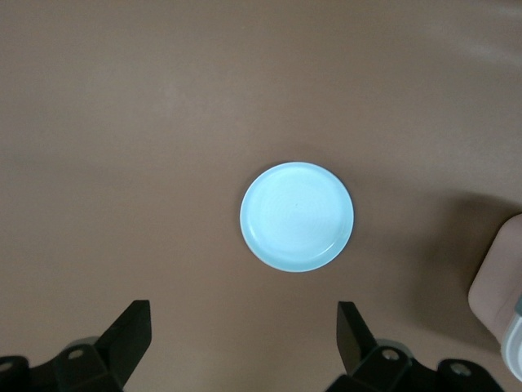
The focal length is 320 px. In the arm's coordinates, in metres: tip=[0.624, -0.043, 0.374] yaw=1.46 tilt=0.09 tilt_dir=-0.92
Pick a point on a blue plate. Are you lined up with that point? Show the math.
Blue plate: pixel (298, 217)
Where the gripper would land: (271, 202)
Error right in the picture ~ 0.043 m
Error up in the picture ~ -0.025 m
Picture right, in the arm's axes = (cos(yaw), sin(yaw)) = (cos(1.46), sin(1.46)) = (0.111, 0.994)
Picture up, in the arm's axes = (-sin(yaw), cos(yaw)) = (-0.994, 0.111)
Move = error right * picture right + error up * picture up = 0.043 * (0.111, 0.994) + (-0.025) * (-0.994, 0.111) = (0.030, 0.040) m
Target = tip + move = (0.624, -0.043) + (0.030, 0.040) = (0.654, -0.003) m
Distance to move = sqrt(0.030**2 + 0.040**2) = 0.050 m
Lined up (within 0.02 m)? 0.050 >= 0.02, so no
